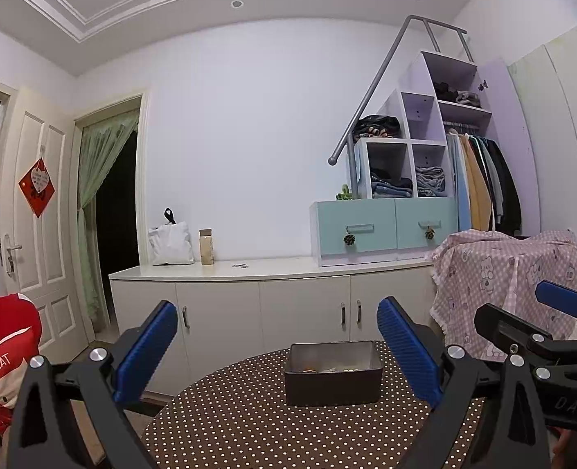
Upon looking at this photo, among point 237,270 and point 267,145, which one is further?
point 267,145

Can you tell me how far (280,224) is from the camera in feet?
4.712

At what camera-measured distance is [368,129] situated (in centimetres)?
111.3

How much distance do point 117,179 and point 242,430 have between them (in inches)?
85.54

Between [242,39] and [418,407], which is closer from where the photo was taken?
[418,407]

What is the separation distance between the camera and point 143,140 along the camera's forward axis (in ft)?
4.681

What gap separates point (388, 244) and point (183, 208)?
1147 millimetres

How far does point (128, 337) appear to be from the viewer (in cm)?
7.7

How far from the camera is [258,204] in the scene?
4.692 ft

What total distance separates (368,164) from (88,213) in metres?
2.269

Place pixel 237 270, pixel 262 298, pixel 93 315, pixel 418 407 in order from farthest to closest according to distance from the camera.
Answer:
pixel 93 315
pixel 237 270
pixel 262 298
pixel 418 407

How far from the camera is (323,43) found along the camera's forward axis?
1.390 metres

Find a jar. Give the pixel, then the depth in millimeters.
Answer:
(206, 248), 1320 millimeters

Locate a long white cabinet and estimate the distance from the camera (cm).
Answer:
(267, 293), 99.4 cm

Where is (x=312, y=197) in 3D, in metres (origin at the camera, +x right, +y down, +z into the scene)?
(0.139, -0.212, 1.429)

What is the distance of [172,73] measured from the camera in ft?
4.627

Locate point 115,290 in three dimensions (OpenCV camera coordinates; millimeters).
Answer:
(-831, 279, 997)

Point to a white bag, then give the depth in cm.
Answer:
(170, 242), 132.1 cm

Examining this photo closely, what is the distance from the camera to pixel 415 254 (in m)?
1.079

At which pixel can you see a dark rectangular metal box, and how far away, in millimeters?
[334,384], 304 millimeters

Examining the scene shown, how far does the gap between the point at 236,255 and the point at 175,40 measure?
1722 mm

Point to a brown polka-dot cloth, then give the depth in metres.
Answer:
(259,438), 0.246 metres
